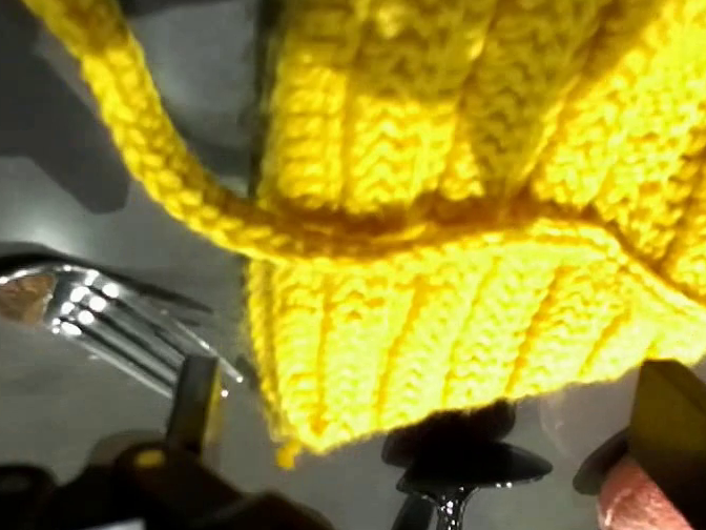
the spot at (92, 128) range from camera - 163 millimetres
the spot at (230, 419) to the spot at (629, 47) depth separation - 101 millimetres
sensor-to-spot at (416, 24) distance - 148 millimetres
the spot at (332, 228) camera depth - 178 millimetres
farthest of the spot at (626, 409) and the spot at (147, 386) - The spot at (626, 409)
